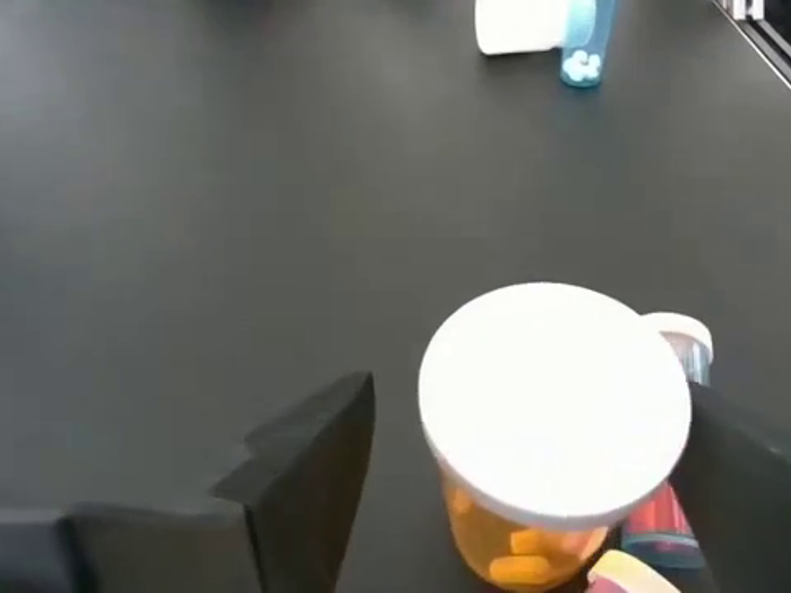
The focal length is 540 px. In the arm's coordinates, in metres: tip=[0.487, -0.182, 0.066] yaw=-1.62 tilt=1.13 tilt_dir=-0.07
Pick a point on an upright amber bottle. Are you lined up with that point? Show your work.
Upright amber bottle: pixel (556, 435)
Where the gripper would land if it went straight down: (515, 394)
Offset right in the picture ~ 0.003 m
Offset up in the picture ~ -0.021 m
Picture right, in the arm's axes = (cos(yaw), sin(yaw)) = (cos(-1.62), sin(-1.62)) = (-0.049, -0.999)
Picture up, in the arm's axes = (-sin(yaw), cos(yaw)) = (0.999, -0.049)
Move = offset right * picture right + offset up * picture up = 0.003 * (-0.049, -0.999) + (-0.021) * (0.999, -0.049) = (-0.021, -0.002) m
New position = tip + move = (0.487, -0.182) + (-0.021, -0.002) = (0.466, -0.184) m
Distance to move = sqrt((-0.021)**2 + (-0.002)**2) = 0.021 m
Lined up (within 0.02 m)? 0.021 >= 0.02, so no
